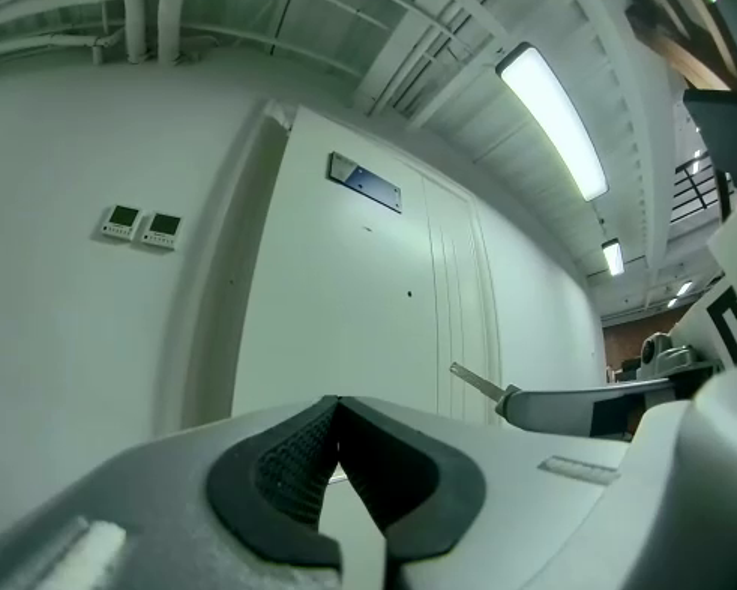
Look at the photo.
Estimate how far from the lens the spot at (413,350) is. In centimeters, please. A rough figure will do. about 61 centimeters
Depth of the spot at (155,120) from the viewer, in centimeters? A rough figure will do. about 37 centimeters
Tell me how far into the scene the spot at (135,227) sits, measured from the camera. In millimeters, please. about 323 millimeters
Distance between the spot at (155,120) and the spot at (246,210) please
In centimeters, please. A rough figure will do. about 44 centimeters
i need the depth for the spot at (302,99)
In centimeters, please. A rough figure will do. about 68 centimeters
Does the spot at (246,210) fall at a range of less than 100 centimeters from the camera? yes
